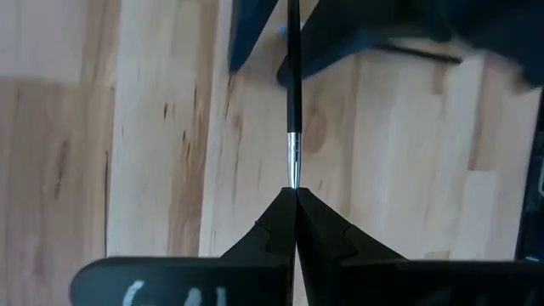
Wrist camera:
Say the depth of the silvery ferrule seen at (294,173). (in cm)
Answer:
~10.5 centimetres.
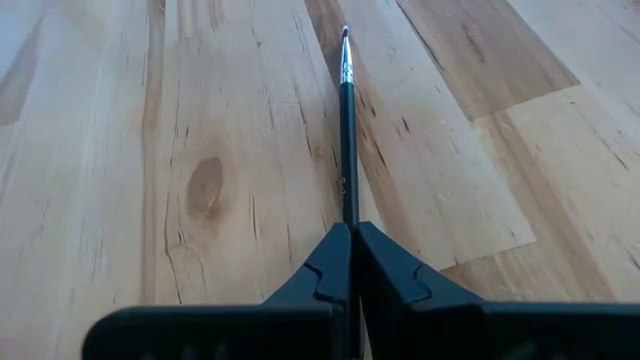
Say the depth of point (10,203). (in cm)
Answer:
~11.6 centimetres.
